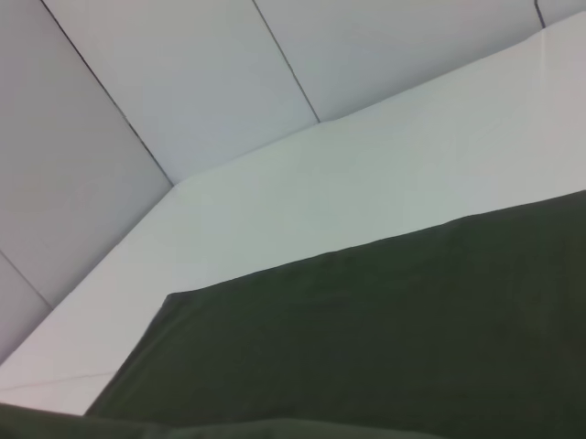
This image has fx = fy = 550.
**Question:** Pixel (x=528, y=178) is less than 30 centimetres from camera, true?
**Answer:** No

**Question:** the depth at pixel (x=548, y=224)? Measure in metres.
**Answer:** Maybe 0.441 metres.

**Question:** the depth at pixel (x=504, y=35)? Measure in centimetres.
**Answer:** 85.3 centimetres or so.

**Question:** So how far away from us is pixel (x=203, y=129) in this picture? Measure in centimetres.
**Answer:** Estimated at 113.7 centimetres.

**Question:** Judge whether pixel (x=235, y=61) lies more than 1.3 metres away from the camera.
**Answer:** No

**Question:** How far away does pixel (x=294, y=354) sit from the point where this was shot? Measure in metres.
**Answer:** About 0.476 metres from the camera.

